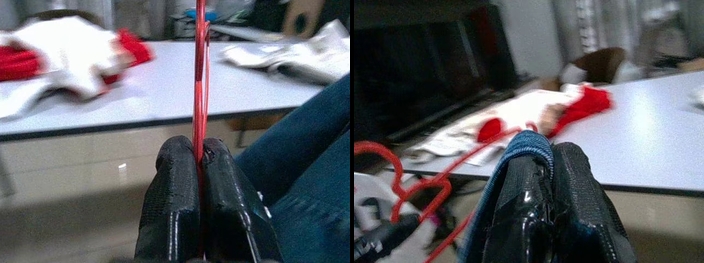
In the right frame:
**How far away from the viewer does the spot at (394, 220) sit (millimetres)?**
~255 mm

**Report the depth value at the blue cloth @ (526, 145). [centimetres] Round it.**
~8 cm

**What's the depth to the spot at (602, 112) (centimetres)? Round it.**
~69 cm

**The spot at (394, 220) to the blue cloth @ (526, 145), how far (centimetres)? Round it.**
~25 cm

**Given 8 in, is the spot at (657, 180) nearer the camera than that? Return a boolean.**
false

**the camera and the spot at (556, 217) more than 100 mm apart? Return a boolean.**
false

